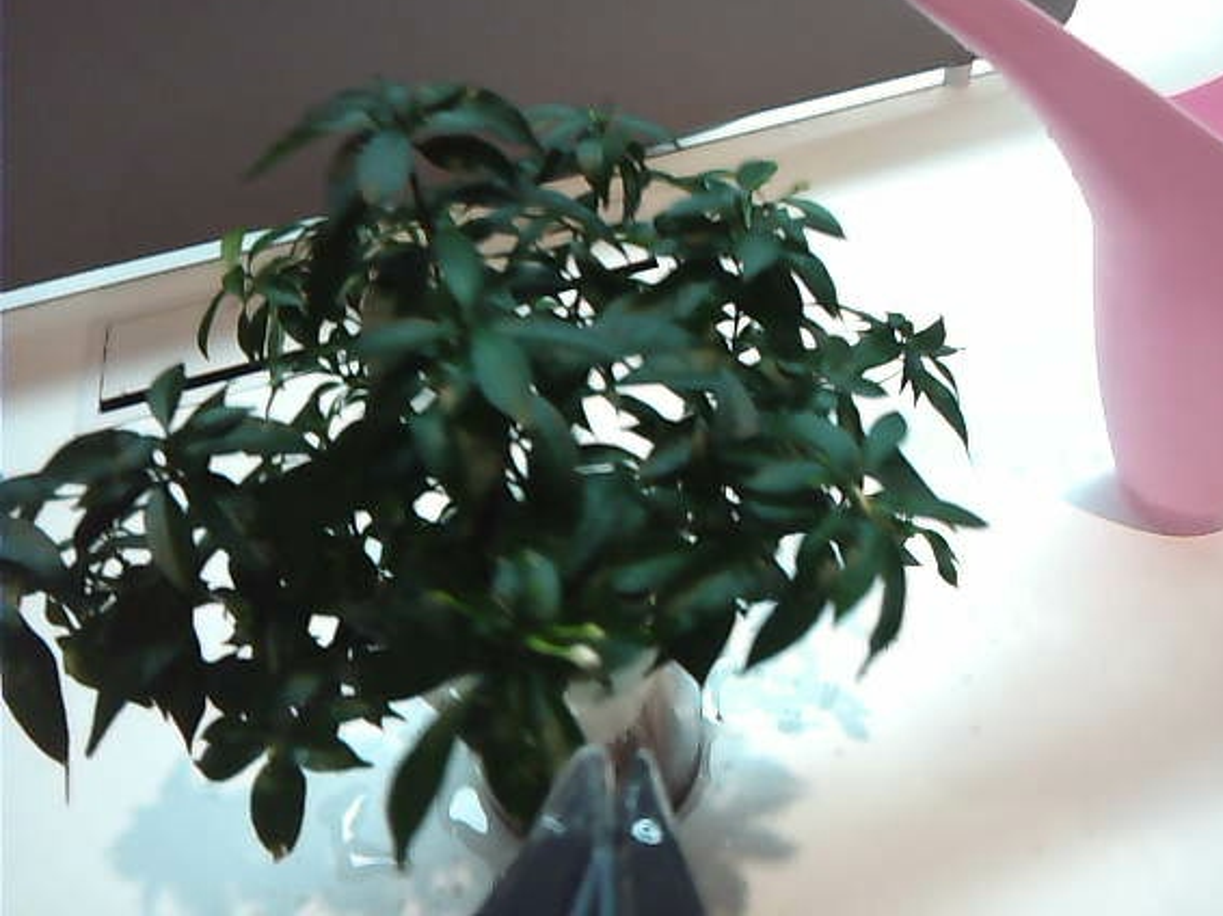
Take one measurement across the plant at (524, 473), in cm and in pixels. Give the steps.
True size: about 21.0 cm
Edges: (251, 812), (772, 167)
Apparent size = sqrt((772 - 251)^2 + (812 - 167)^2) = 829 px
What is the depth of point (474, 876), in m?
0.419
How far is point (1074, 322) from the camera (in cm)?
63.9
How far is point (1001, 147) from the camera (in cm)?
78.7
